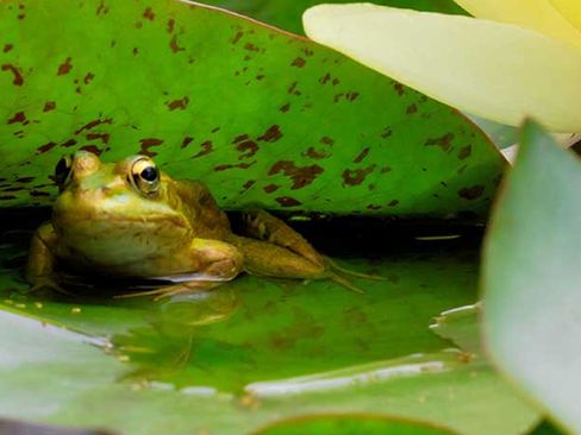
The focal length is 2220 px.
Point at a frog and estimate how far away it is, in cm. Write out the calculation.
Pixel: (160, 233)
Opposite edges: (44, 224), (364, 275)
Size in the image = √((364 - 44)² + (275 - 224)²) = 324 px
True size ≈ 4.4 cm
Depth = focal length · true size / size in the image = 2220 · 4.4 / 324 = 30.1 cm
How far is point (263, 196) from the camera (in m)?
0.31
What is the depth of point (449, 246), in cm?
31.0
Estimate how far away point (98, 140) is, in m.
0.30
